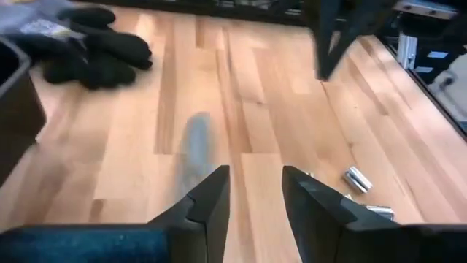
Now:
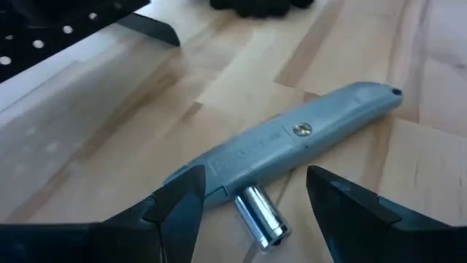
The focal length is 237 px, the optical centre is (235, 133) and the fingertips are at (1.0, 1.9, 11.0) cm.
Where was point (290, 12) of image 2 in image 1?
[137, 77]
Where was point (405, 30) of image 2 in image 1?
[223, 78]
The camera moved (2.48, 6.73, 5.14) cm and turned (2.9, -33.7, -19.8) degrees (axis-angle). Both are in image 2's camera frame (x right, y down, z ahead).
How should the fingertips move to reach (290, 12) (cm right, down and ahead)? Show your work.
Match in image 1: (137, 77)
Lens distortion: small
Corrected for the turn = (137, 77) rotated by (-2.9, 33.7, 19.8) degrees = (301, 87)
Parallax in y = 87 - 12 = 75 px
Pixels from centre = 87 - 133 = -46 px
Depth = (focal length * move down - pixels from centre * move ahead) / parallax = (237 * 6.73 - (-46) * 5.14) / 75 = (1595.01 - (-236.44)) / 75 = 1831.45 / 75 = 24.4 cm
Right of the camera = (x - centre x) * depth / focal length = (290 - 235) * 24.4 / 237 = 5.7 cm
Down from the camera = (y - centre y) * depth / focal length = (12 - 133) * 24.4 / 237 = -12.5 cm
From the fingertips = (right, down, depth) - fingertips = (5.7, -12.5, 24.4) - (1.0, 1.9, 11.0) = (4.7, -14.4, 13.4) cm
Is that point where the fingertips would close? no
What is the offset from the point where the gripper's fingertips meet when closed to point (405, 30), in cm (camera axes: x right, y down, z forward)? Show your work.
Match in image 1: (223, 78)
Lens distortion: small
Corrected for the turn = (223, 78) rotated by (-2.9, 33.7, 19.8) degrees = (395, 108)
Parallax in y = 108 - 30 = 78 px
Pixels from centre = 108 - 133 = -25 px
Depth = (focal length * move down - pixels from centre * move ahead) / parallax = (237 * 6.73 - (-25) * 5.14) / 78 = (1595.01 - (-128.5)) / 78 = 1723.51 / 78 = 22.1 cm
Right of the camera ≈ 16.0 cm
Down from the camera ≈ -9.8 cm
From the fingertips = (right, down, depth) - fingertips = (16.0, -9.8, 22.1) - (1.0, 1.9, 11.0) = (15.0, -11.7, 11.1) cm
Is that point where the fingertips would close? no
